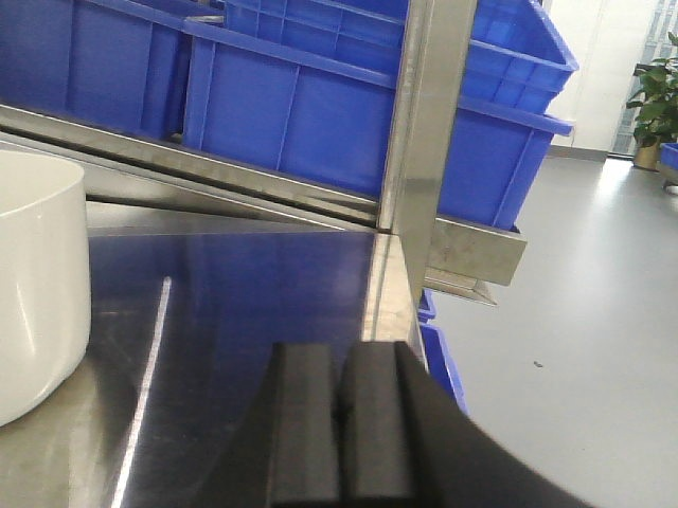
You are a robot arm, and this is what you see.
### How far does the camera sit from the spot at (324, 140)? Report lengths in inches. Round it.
26

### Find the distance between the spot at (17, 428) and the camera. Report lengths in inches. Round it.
11

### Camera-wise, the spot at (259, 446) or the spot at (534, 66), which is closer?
spot at (259, 446)

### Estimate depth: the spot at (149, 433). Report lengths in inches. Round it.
11

